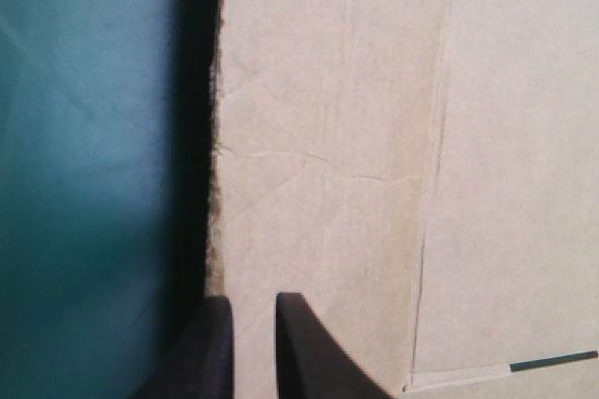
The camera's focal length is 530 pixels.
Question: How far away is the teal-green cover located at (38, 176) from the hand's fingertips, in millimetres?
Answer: 82 millimeters

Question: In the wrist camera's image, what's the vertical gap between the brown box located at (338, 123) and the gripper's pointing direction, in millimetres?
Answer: Up: 29 millimeters

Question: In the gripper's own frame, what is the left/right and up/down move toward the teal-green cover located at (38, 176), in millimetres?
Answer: Left: 63 millimeters and up: 21 millimeters

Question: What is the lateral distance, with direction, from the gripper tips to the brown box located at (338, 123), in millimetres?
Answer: Right: 30 millimeters

